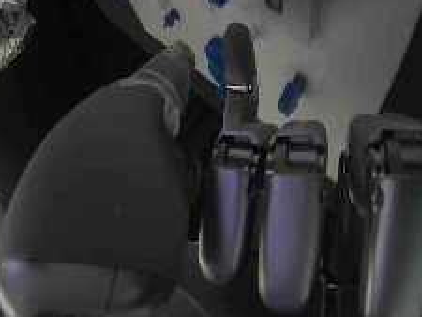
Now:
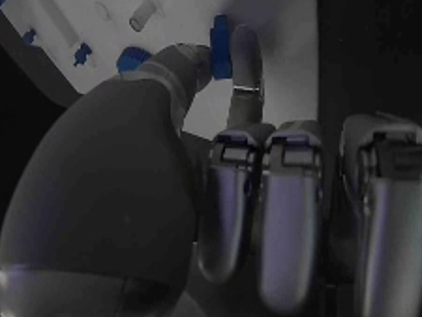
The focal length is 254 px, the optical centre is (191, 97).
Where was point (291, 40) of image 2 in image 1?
[356, 111]
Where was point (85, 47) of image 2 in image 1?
[174, 13]
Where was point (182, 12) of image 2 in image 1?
[283, 49]
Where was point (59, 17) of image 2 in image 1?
out of view
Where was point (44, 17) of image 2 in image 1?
out of view
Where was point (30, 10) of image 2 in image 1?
out of view
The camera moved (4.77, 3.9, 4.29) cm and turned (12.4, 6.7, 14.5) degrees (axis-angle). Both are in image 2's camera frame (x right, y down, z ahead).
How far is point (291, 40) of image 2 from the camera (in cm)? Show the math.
In image 1: (356, 111)
Lens distortion: too large to triangulate
Depth ≈ 12.2 cm
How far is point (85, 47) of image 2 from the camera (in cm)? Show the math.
In image 1: (174, 13)
Lens distortion: too large to triangulate
Depth ≈ 25.5 cm
